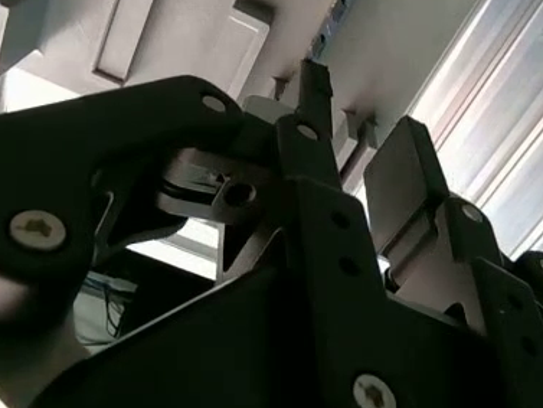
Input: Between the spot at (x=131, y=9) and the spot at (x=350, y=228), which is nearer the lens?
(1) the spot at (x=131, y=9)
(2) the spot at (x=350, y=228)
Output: (2) the spot at (x=350, y=228)
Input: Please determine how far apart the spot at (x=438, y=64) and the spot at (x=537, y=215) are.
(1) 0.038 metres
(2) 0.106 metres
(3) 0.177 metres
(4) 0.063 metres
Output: (2) 0.106 metres
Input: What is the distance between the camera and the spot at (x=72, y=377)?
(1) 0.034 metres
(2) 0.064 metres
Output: (2) 0.064 metres
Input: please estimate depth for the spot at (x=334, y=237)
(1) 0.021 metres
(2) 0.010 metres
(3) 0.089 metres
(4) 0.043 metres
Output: (3) 0.089 metres
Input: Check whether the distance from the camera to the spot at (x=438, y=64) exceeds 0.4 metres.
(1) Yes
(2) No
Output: (2) No
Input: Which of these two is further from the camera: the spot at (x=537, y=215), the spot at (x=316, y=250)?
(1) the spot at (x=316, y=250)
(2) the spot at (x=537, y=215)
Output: (2) the spot at (x=537, y=215)
